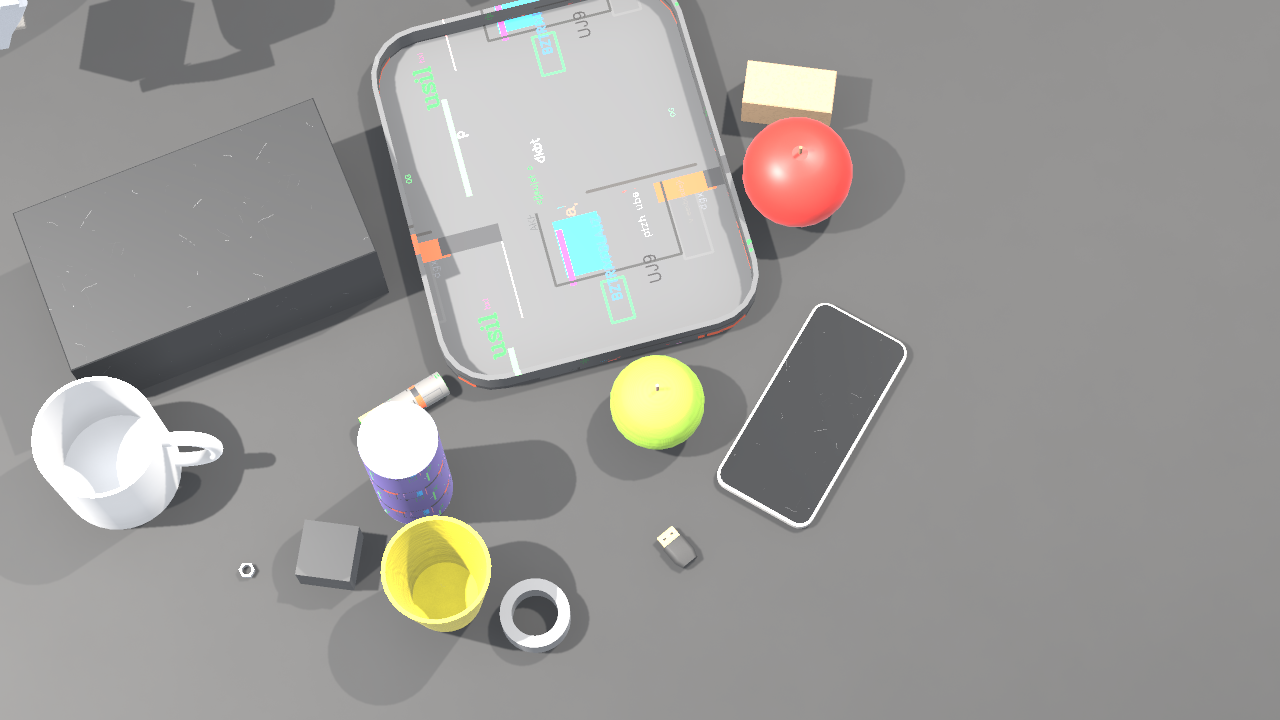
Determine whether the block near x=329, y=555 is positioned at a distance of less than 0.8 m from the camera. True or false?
False.
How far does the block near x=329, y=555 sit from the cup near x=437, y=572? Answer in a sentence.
The segment joining the cup near x=437, y=572 and the block near x=329, y=555 has a length of 0.08 m.
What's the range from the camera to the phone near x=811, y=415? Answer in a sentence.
The phone near x=811, y=415 has a depth from the camera of 1.81 m.
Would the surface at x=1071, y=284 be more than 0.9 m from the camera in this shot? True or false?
True.
